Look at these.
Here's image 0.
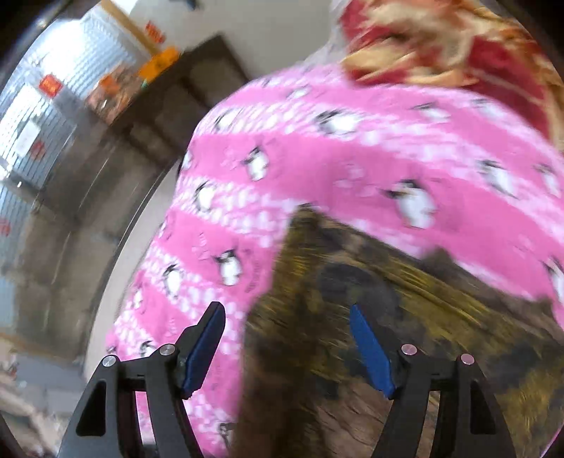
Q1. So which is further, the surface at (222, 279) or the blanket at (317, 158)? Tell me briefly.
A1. The surface at (222, 279) is the more distant one.

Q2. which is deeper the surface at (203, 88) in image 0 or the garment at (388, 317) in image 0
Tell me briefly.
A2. the surface at (203, 88) in image 0

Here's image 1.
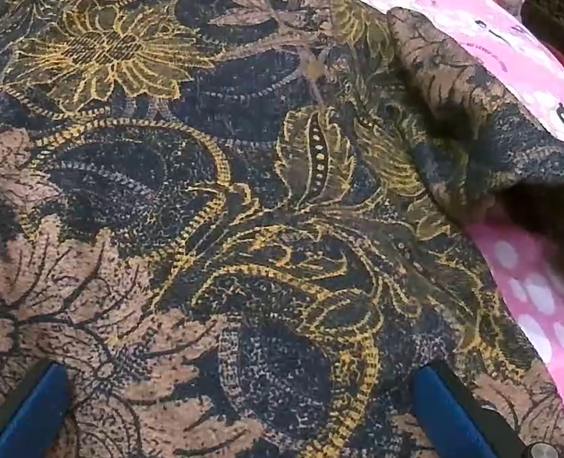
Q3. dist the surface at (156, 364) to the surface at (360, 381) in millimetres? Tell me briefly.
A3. Best guess: 54 mm.

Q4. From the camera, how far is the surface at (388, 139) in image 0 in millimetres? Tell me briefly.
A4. Maybe 187 mm.

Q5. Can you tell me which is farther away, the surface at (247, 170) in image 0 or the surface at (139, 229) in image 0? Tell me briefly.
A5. The surface at (139, 229) in image 0 is further.

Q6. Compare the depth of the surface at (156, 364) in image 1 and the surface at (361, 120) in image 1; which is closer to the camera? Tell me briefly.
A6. The surface at (156, 364) in image 1 is nearer the lens.

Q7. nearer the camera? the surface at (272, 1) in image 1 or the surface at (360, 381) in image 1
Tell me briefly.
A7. The surface at (360, 381) in image 1 is nearer the lens.

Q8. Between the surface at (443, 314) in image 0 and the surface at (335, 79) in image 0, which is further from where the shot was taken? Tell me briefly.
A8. The surface at (335, 79) in image 0 is the farther one.

